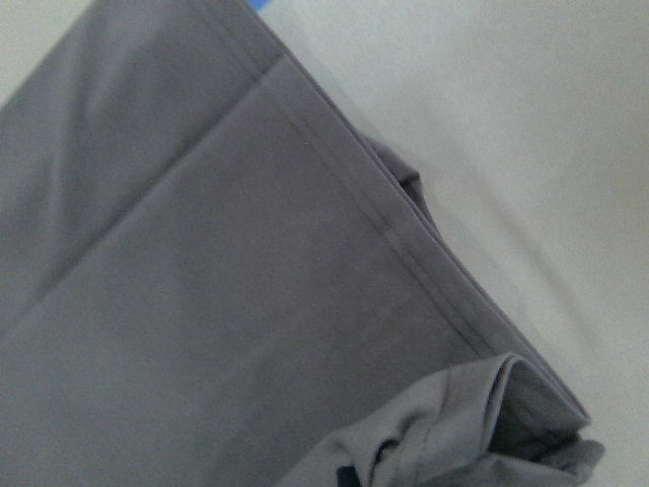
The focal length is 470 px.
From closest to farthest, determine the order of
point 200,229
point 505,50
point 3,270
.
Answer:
point 505,50, point 200,229, point 3,270

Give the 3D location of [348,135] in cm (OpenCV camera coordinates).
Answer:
(1.1, -5.4, 23.8)

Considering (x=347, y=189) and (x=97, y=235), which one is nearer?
(x=347, y=189)

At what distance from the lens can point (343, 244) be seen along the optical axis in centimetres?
24.1

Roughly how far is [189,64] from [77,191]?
0.320 feet

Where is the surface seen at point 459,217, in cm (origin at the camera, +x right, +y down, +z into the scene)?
(6.6, -1.2, 23.2)

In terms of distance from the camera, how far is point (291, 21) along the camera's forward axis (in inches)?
9.46

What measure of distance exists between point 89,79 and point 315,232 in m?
0.149

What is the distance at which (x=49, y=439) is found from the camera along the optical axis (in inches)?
11.53

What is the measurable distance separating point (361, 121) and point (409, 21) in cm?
5.3

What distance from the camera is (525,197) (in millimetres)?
226

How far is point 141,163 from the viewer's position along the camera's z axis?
0.256 metres

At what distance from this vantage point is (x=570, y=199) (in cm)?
22.3

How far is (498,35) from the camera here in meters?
0.224

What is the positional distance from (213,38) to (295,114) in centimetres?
5.8

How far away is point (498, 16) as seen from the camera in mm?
223

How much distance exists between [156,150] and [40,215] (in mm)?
87

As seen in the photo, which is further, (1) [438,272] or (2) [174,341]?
(2) [174,341]

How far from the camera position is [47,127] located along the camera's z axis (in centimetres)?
26.7

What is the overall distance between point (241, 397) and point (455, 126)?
18.3 cm

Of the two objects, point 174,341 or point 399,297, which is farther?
point 174,341

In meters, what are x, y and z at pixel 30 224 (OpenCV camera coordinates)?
(-0.175, -0.010, 0.278)

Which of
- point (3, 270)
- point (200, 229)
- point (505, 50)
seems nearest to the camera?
point (505, 50)
